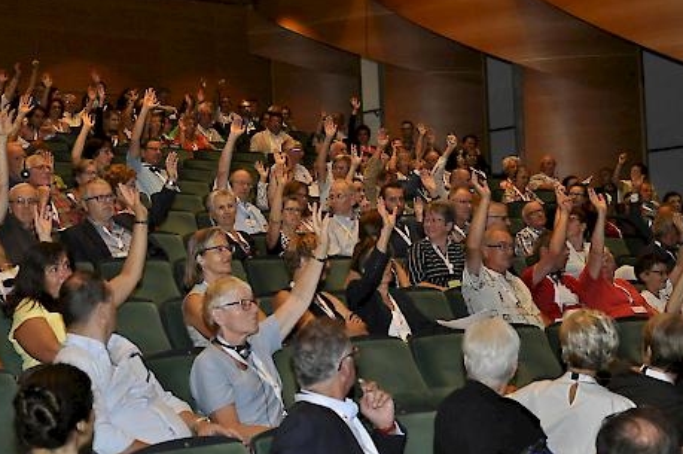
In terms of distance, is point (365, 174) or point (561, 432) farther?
point (365, 174)

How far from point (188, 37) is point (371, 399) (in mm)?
16211

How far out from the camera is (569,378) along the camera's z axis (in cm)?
418

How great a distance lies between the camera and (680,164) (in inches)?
582

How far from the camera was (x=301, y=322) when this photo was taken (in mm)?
5860

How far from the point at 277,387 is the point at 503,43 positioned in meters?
10.5

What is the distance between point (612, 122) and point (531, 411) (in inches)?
422

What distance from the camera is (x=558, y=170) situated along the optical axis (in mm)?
14624

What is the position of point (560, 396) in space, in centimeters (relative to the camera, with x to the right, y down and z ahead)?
(67, 52, 413)

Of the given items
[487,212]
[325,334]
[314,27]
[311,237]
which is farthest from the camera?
[314,27]

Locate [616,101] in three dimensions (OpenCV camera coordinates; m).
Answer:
(2.97, -1.35, 14.54)

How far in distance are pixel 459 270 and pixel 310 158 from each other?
6.27 metres

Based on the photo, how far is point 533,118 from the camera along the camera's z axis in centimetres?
1483

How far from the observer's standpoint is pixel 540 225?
9.31 m

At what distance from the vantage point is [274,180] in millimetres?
8184

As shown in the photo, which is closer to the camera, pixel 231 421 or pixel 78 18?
pixel 231 421

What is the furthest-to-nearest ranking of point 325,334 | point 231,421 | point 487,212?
point 487,212 > point 231,421 > point 325,334

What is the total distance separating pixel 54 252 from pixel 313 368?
158cm

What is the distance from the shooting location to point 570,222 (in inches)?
326

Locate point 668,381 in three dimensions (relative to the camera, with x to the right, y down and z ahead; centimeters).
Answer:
(108, 51, 444)

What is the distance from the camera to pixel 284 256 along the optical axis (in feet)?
21.2

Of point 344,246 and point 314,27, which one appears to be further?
point 314,27

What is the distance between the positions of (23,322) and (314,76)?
15.0 m
